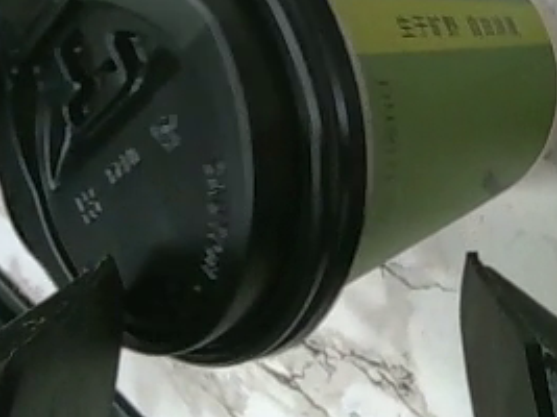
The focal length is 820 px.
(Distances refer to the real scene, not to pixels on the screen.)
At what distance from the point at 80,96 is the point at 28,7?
0.020m

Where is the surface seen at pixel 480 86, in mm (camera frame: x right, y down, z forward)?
(41, -25, 162)

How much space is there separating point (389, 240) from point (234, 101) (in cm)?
4.4

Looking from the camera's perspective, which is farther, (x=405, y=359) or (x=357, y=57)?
(x=405, y=359)

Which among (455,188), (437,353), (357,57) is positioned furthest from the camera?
(437,353)

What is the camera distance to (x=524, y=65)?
0.588 ft

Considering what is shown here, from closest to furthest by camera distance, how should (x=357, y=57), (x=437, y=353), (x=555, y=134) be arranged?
(x=357, y=57) → (x=555, y=134) → (x=437, y=353)

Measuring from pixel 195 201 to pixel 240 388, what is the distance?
0.716ft

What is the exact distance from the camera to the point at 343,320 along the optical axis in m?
0.285

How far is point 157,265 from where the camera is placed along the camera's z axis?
14.0 cm

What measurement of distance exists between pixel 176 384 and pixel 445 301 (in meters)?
0.161

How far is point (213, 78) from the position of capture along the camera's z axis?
0.400ft

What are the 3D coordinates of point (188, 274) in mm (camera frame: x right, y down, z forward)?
(-14, 11, 134)

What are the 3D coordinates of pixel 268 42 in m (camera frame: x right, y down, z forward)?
(-0.001, -0.025, 0.124)

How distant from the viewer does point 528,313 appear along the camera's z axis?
0.377 ft

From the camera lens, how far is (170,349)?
0.143m

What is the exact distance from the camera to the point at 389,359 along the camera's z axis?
0.273 m

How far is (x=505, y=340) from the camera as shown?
0.115 meters

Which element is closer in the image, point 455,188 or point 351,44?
point 351,44

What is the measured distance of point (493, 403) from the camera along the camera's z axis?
12.4 cm

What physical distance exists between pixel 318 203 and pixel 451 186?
44 mm

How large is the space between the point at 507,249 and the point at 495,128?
7.1cm
